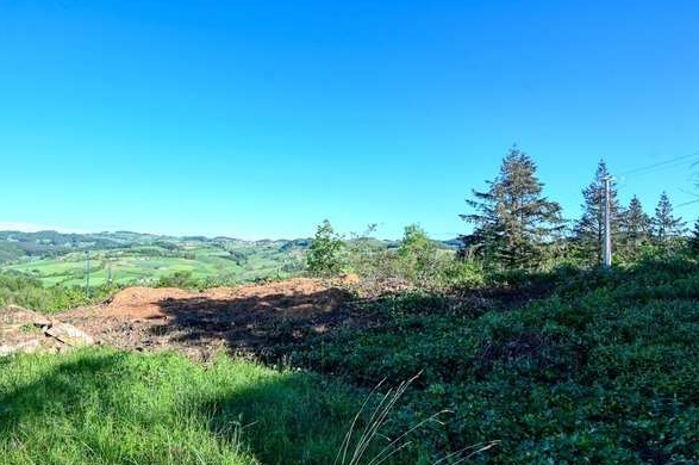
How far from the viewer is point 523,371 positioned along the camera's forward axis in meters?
4.78

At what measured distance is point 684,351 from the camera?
463cm

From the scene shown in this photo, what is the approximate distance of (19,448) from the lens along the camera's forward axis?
258cm

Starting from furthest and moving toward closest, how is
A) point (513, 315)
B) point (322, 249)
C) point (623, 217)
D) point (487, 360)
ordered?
point (623, 217), point (322, 249), point (513, 315), point (487, 360)

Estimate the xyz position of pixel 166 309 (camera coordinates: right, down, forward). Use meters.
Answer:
(-4.36, 1.83, 10.29)

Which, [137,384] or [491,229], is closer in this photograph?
[137,384]

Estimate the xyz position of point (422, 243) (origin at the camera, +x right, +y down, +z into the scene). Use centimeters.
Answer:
(331, 57, 2139)

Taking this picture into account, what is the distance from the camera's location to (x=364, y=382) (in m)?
5.19

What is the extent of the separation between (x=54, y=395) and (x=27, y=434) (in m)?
0.84

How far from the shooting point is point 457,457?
3.00 meters

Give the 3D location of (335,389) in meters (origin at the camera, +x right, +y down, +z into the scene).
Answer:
(-0.16, 1.61, 4.56)

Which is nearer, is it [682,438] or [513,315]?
[682,438]

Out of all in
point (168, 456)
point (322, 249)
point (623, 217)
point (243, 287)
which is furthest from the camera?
point (623, 217)

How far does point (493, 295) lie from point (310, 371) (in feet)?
16.7

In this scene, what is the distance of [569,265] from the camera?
10252 millimetres

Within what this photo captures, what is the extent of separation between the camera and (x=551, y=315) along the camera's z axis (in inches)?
259

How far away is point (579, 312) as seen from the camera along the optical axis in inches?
263

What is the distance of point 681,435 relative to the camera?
292 cm

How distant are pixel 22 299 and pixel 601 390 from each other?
21.1 meters

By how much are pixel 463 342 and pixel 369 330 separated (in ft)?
6.46

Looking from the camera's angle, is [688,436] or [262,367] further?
[262,367]

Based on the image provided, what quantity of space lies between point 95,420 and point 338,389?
2.29 metres

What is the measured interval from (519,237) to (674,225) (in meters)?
28.6
